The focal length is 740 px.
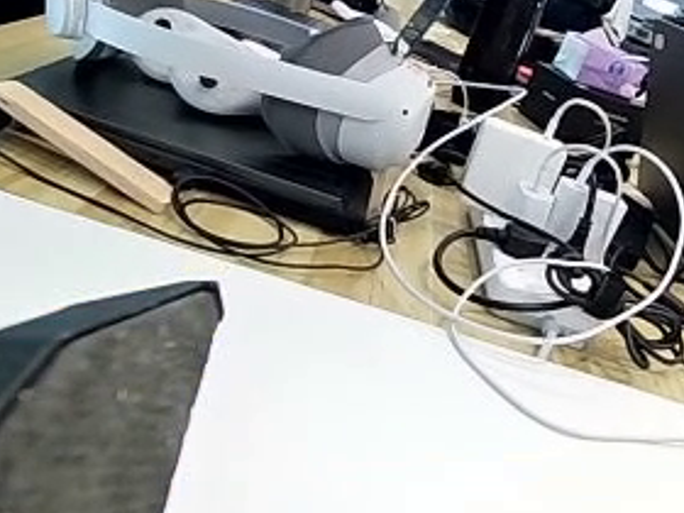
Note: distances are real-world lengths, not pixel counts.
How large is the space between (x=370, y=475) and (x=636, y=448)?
0.590ft

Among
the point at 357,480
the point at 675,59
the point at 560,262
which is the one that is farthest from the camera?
the point at 675,59

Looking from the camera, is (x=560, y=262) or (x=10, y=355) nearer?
(x=10, y=355)

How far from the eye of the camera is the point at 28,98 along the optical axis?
52.6 centimetres

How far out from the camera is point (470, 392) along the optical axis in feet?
1.362

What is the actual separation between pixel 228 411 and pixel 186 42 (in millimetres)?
326

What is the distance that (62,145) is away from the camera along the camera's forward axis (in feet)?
1.688

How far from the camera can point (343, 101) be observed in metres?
0.558

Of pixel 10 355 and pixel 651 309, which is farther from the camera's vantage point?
pixel 651 309

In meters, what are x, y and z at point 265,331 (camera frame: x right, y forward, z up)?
(-0.039, 0.409, -0.040)

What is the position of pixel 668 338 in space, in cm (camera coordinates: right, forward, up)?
(24.6, 52.6, -6.2)

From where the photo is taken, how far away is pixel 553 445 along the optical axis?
391 millimetres

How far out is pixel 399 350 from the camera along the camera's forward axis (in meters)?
0.431

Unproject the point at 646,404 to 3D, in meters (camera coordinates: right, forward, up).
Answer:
(0.201, 0.462, -0.099)

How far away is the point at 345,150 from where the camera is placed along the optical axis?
58.3cm

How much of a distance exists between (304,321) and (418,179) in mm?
320

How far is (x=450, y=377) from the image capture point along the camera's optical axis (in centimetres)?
42.2

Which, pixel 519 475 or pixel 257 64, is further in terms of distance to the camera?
pixel 257 64

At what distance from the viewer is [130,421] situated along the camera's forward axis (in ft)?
0.268

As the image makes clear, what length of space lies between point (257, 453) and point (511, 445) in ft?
0.444

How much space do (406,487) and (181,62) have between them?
380 millimetres

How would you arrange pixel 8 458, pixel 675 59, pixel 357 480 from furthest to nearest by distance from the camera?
pixel 675 59
pixel 357 480
pixel 8 458

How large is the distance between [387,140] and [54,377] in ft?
1.700
